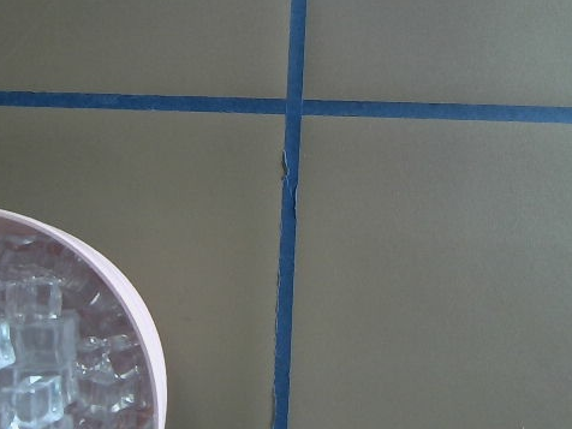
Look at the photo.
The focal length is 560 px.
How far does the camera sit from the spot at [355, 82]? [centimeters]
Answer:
35.6 centimeters
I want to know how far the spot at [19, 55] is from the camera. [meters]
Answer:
0.371 meters
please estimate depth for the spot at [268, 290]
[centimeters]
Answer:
36.3 centimeters
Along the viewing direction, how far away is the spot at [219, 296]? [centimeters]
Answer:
36.5 centimeters
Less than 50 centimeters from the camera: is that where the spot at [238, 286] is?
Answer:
yes
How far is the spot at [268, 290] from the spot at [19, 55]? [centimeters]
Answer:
22.9 centimeters
